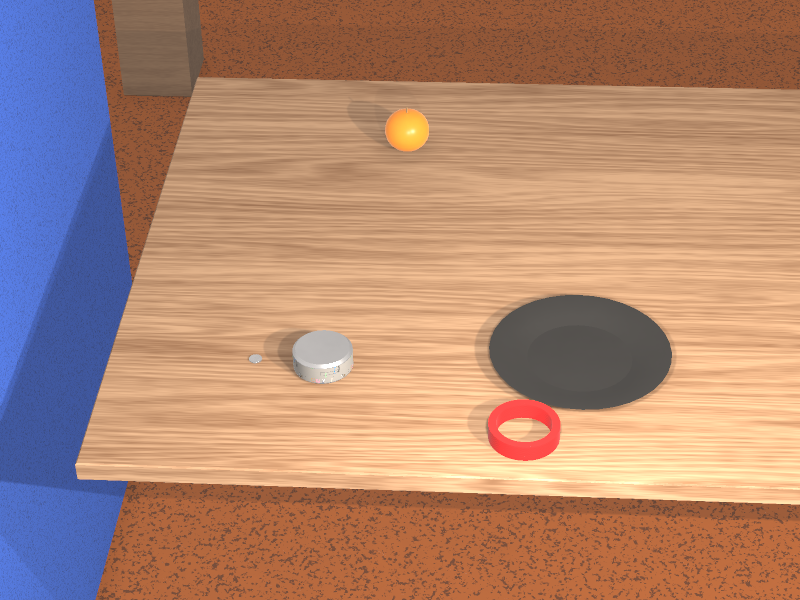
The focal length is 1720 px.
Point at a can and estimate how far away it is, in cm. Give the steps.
Position in the image: (322, 356)
Edge pixels: (293, 357), (352, 357)
Size in the image = 352 − 293 = 59 px
True size ≈ 8.2 cm
Depth = focal length × true size / size in the image = 1720 × 8.2 / 59 = 239.1 cm
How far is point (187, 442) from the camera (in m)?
2.320
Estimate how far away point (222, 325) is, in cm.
252.2
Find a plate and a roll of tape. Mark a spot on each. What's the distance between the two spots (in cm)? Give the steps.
Plate: at (580, 352), depth ≈ 245.4 cm
Roll of tape: at (518, 447), depth ≈ 226.9 cm
Offset in the image plane ≈ 15.7 cm
Depth offset = 245.4 − 226.9 = 18.5 cm
Distance = √(offset in the image plane² + depth offset²) = √(15.7² + 18.5²) = 24.3 cm
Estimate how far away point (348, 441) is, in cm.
231.7
